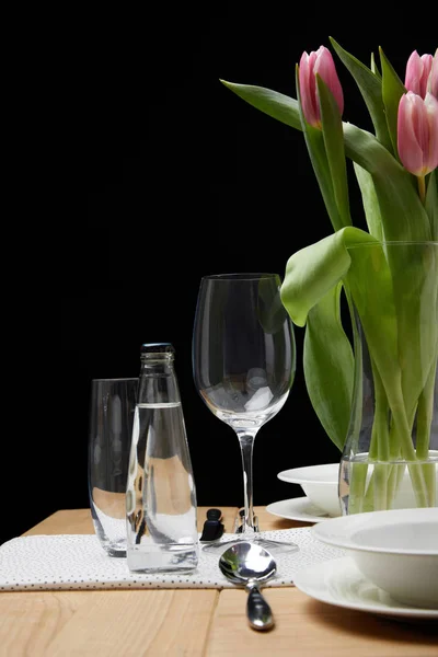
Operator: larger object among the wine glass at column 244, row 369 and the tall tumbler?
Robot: the wine glass
